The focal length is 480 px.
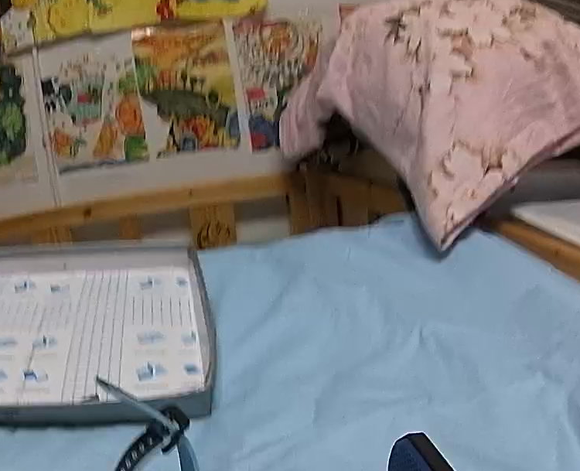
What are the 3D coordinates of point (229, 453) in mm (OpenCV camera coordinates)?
(-35, 139, 281)

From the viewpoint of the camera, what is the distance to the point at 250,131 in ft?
4.330

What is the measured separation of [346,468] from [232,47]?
1228 mm

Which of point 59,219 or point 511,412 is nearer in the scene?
point 511,412

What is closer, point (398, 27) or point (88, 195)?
point (398, 27)

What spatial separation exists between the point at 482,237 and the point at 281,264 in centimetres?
24.6

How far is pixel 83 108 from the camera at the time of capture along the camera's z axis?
120.0cm

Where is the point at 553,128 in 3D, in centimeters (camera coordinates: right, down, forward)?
(38.5, -16.2, 59.9)

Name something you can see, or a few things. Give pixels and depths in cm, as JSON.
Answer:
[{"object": "tray", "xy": [27, 411], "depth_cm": 30.2}, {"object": "bed", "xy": [375, 369], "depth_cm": 34.5}]

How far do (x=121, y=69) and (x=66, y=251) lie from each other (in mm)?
854

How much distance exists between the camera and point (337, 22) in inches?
51.63

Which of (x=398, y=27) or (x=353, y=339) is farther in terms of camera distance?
(x=398, y=27)

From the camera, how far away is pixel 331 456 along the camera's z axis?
24.7 centimetres

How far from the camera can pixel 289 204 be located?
1343 mm

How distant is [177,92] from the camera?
4.108ft

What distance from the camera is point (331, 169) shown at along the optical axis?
118.4 cm

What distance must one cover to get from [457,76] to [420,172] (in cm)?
14.6

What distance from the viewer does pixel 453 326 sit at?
381 millimetres
